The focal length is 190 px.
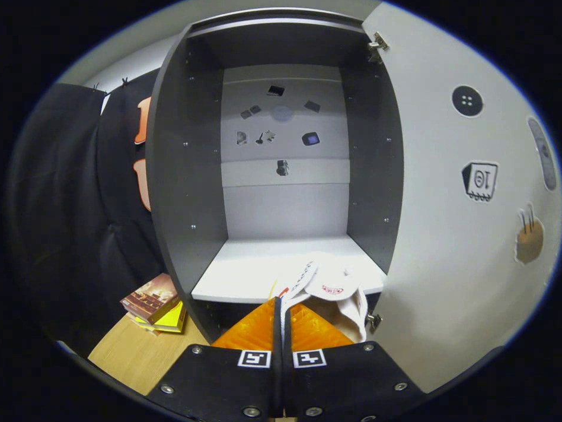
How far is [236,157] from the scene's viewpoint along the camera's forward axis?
1.613 feet

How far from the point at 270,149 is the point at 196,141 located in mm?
210

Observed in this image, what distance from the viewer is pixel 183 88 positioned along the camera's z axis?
0.775ft

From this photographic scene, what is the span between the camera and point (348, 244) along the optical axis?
45.5 cm

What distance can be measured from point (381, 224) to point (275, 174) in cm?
29.9

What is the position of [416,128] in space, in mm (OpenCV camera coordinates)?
(169, -121, 178)

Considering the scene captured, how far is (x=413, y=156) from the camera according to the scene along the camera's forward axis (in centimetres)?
19.9

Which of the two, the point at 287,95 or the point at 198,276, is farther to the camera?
the point at 287,95

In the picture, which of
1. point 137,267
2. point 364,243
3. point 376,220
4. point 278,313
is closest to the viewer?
point 278,313

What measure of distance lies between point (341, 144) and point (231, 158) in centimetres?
30.0

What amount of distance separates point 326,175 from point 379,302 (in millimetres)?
373

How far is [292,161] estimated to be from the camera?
0.493 metres

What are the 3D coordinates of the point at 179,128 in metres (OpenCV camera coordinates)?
(-0.164, -0.154, 0.257)

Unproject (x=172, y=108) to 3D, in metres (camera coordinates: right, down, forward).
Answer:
(-0.165, -0.181, 0.221)

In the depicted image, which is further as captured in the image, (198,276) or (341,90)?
(341,90)

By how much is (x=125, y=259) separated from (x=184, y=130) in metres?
0.918

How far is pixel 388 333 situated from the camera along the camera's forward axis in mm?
231

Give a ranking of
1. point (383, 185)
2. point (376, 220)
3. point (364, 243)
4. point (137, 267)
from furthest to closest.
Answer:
1. point (137, 267)
2. point (364, 243)
3. point (376, 220)
4. point (383, 185)

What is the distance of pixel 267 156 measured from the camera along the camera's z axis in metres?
0.493

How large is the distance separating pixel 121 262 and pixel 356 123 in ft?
3.917

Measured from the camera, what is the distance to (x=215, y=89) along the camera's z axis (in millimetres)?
393

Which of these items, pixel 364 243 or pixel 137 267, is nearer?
pixel 364 243

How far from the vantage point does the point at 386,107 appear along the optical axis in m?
0.245
